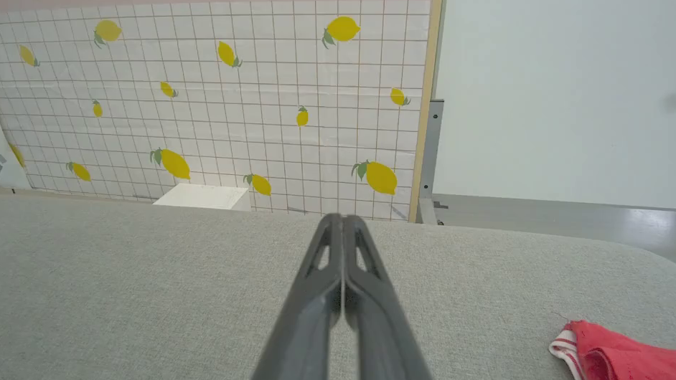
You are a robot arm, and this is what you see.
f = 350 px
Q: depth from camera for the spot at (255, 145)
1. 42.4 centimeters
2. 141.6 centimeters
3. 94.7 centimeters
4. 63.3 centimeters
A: 3
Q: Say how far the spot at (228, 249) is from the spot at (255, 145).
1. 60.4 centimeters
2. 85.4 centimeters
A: 1
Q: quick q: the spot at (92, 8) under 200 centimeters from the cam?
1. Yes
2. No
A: 1
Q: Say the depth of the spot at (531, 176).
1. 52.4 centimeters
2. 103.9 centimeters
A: 2
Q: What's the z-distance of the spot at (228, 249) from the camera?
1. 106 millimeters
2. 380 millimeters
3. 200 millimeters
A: 2
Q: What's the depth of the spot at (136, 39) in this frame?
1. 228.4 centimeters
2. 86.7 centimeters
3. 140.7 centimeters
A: 2
